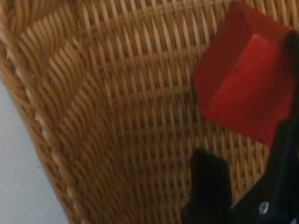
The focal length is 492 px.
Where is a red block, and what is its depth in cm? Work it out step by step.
Location: (246, 72)
Edge pixels: (221, 126), (280, 24)
Apparent size = √((280 − 221)² + (126 − 24)²) = 118 px
Physical size ≈ 6.1 cm
Depth = focal length × physical size ÷ apparent size = 492 × 6.1 ÷ 118 = 25.4 cm
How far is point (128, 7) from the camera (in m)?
0.267
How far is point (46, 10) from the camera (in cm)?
24.2
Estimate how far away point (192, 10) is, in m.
0.270
